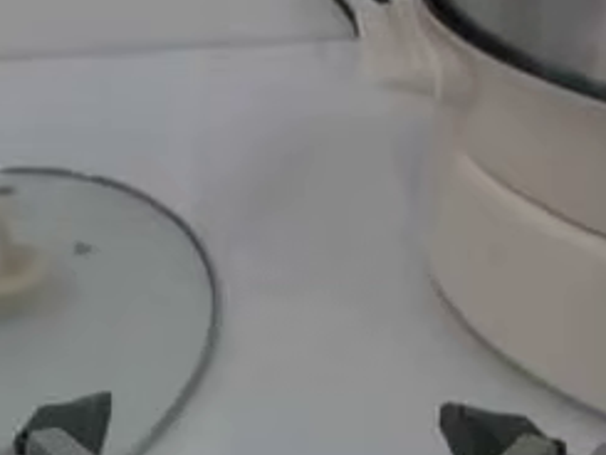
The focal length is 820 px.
Length of the straight line joining the spot at pixel (268, 283) and the spot at pixel (384, 70) (cm)? Return JSON.
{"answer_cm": 13.9}
i need the depth for the spot at pixel (384, 70)
Answer in cm. Return JSON.
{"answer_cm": 35.4}
If you measured from the camera, would the spot at pixel (320, 436) or the spot at pixel (268, 283) be closer? Return JSON.
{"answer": "spot at pixel (320, 436)"}
